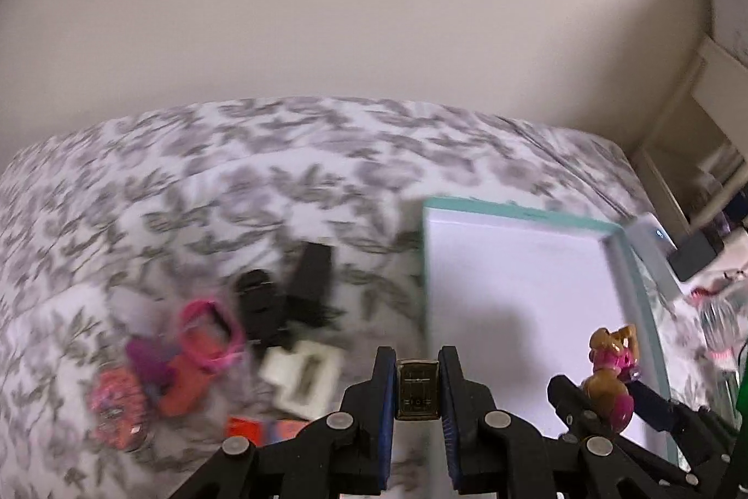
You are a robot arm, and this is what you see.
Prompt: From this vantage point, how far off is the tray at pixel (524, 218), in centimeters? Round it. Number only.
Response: 32

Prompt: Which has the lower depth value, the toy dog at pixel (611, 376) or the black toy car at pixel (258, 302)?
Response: toy dog

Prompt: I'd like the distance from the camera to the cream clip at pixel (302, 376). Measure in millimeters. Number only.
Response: 207

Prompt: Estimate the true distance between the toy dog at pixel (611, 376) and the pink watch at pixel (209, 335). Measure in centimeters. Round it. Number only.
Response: 28

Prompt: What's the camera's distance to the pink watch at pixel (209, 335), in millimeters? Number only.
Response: 226

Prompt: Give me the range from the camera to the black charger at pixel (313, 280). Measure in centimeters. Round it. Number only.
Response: 23

